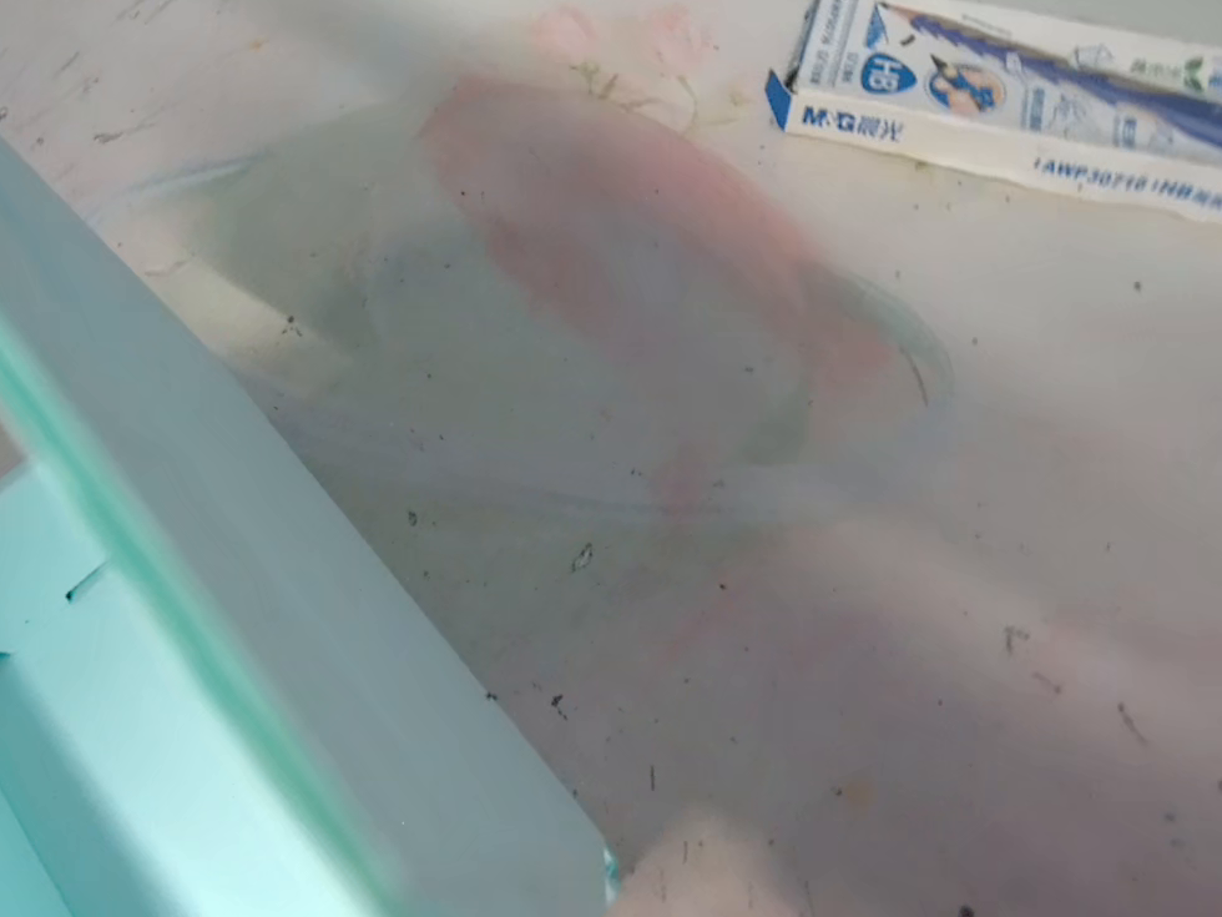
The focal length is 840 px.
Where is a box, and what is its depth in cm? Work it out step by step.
Location: (1046, 102)
Edges: (1116, 201), (1145, 36)
Span in pixels = √((1145 − 1116)² + (201 − 36)²) = 168 px
True span ≈ 5.2 cm
Distance from the camera = focal length × true span / span in pixels = 840 × 5.2 / 168 = 26.0 cm
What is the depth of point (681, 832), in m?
0.199
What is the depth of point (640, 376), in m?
0.243
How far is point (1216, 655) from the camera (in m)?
0.206
